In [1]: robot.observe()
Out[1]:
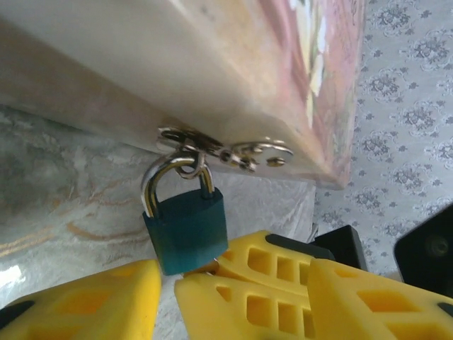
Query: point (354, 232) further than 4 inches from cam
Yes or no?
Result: Yes.
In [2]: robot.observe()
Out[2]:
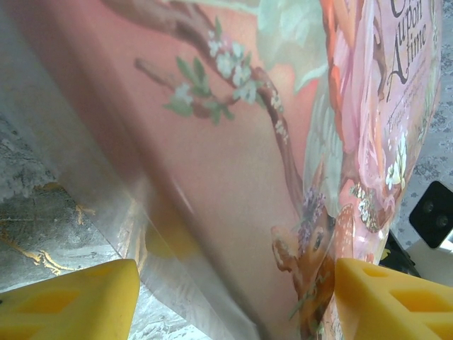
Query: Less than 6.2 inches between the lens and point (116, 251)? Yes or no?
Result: Yes.
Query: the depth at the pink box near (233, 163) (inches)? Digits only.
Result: 2.0
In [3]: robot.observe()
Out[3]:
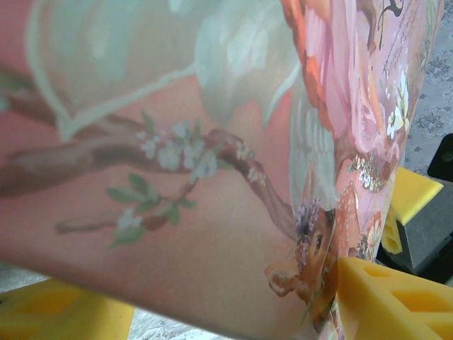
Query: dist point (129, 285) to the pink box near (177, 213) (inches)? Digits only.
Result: 0.5
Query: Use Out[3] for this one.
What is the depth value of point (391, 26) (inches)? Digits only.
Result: 4.0
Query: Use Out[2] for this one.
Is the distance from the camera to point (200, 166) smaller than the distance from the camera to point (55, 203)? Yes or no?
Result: Yes.
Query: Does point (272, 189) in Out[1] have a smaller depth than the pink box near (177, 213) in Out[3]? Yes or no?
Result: No.
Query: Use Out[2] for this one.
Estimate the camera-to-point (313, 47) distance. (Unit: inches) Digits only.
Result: 2.5
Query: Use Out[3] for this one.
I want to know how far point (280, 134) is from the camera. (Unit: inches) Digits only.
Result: 2.3
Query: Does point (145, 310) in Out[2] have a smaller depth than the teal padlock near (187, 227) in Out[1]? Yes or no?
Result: No.
